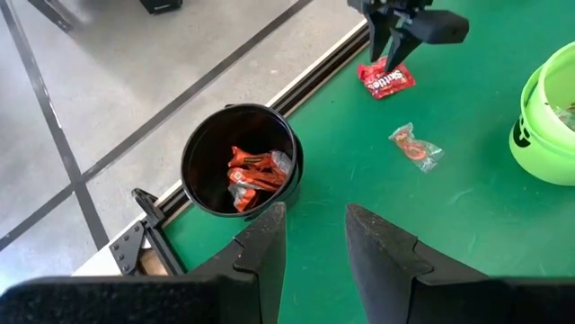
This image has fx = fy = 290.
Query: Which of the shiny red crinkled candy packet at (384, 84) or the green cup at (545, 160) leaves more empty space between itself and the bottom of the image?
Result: The shiny red crinkled candy packet
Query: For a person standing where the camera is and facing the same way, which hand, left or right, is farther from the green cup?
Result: Left
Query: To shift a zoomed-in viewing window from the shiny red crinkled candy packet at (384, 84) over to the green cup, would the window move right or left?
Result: Right
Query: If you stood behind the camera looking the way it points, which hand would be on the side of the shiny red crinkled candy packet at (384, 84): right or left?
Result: Right
